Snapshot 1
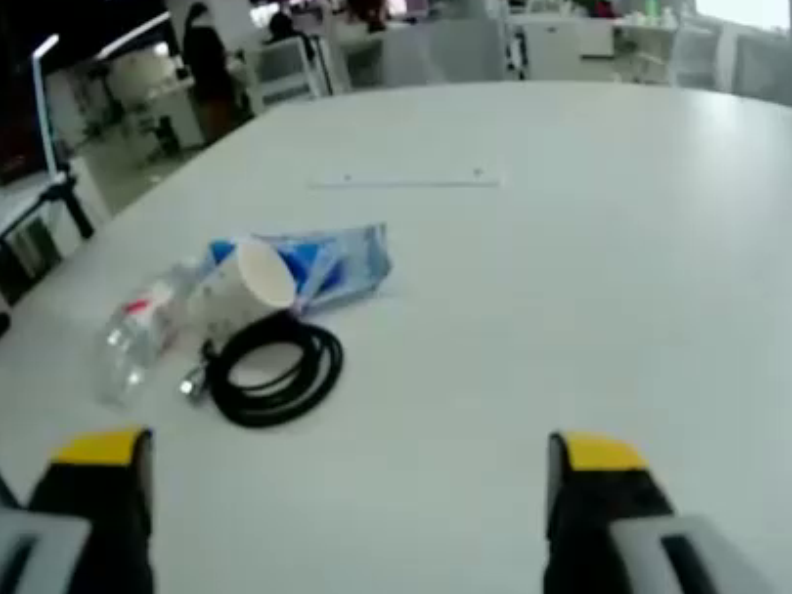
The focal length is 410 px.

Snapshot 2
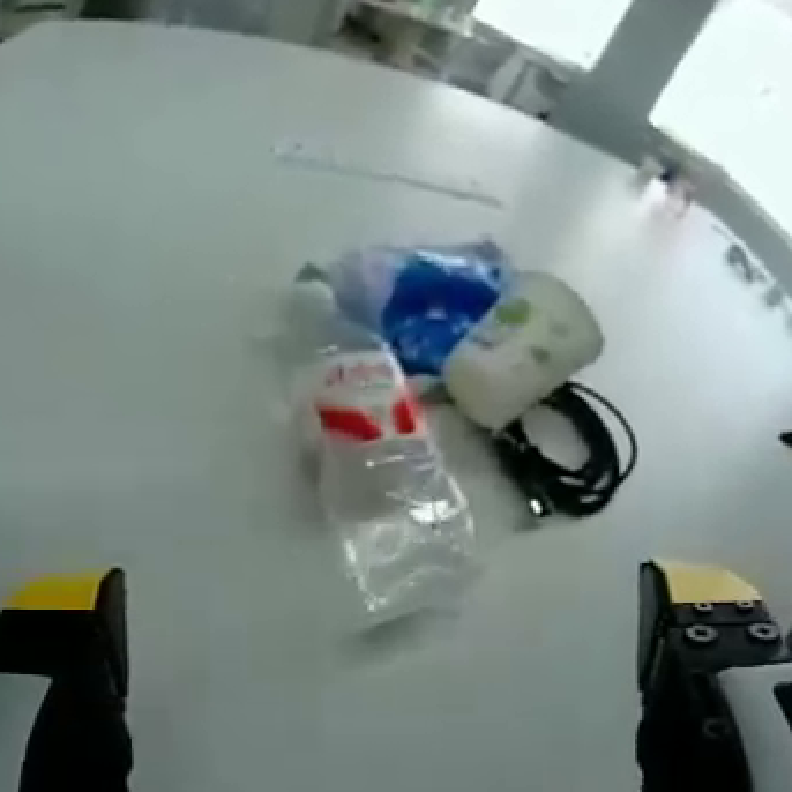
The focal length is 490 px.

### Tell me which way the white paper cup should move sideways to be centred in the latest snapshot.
left

